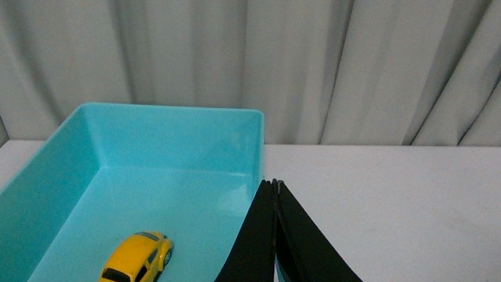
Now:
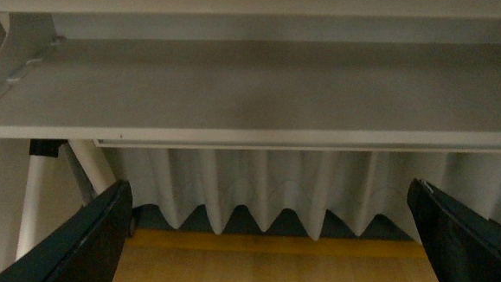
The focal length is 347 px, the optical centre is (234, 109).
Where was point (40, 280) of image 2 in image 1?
on the gripper
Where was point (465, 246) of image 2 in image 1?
on the gripper
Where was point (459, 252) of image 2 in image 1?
on the gripper
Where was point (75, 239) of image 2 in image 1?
on the gripper
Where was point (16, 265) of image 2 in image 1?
on the gripper
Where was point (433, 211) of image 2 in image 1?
on the gripper
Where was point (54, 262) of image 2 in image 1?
on the gripper
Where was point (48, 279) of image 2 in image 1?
on the gripper
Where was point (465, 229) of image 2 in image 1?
on the gripper
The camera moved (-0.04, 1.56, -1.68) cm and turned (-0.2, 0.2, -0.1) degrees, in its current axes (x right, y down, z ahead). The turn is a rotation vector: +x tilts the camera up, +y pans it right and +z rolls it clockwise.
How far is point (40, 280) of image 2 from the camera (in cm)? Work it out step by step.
Match in image 1: it moves with the camera, so can't triangulate
Depth ≈ 6.3 cm
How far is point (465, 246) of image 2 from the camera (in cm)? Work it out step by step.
Match in image 1: it moves with the camera, so can't triangulate
Depth ≈ 7.8 cm
